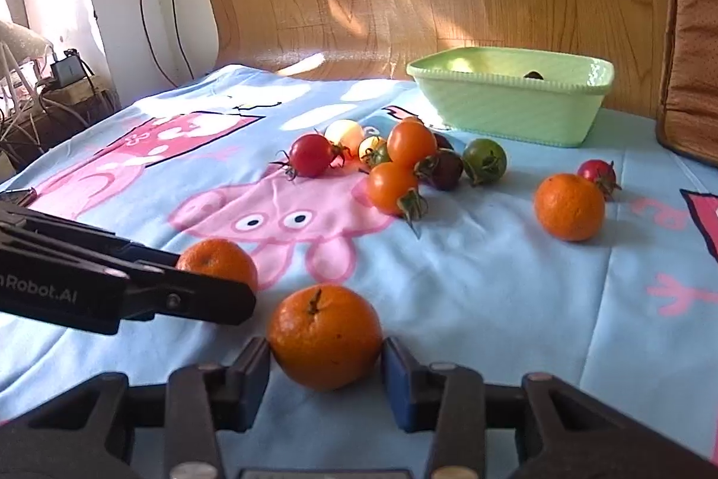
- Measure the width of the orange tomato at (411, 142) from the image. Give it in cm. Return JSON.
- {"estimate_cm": 2.9}
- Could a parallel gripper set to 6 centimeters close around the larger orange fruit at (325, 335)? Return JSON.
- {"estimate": true}
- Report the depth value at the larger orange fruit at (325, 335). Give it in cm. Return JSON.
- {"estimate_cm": 13.4}
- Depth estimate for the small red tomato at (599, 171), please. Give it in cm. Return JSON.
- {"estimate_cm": 22.1}
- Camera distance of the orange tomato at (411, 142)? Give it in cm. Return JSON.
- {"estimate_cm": 25.2}
